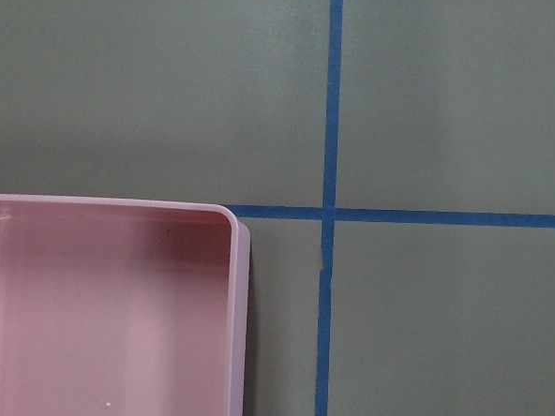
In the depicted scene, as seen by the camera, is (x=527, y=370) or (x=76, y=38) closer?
(x=527, y=370)

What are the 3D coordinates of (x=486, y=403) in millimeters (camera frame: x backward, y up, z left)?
(-336, -154, -164)

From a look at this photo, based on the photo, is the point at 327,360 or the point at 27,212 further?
the point at 27,212

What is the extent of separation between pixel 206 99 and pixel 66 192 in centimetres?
14.5

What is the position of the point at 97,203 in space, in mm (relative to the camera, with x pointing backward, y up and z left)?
(-269, 3, 111)

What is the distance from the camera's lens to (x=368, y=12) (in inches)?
14.11

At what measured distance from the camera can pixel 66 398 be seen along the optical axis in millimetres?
364

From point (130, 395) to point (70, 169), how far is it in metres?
0.198

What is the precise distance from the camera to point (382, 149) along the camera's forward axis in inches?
13.87

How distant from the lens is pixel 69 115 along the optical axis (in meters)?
0.378

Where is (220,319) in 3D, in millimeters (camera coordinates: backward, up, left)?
(-356, -92, 47)

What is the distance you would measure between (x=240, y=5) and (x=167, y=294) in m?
0.251

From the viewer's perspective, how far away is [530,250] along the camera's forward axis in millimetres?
339

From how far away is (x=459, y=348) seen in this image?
0.340 meters

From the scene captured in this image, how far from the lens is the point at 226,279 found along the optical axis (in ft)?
1.171

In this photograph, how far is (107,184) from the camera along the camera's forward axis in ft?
1.219

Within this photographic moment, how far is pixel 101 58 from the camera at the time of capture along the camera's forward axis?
0.377 metres

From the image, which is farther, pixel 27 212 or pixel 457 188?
pixel 27 212

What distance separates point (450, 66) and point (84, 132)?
0.311 metres

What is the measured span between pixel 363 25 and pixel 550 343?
29.5cm

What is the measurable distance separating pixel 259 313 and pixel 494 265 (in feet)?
0.630
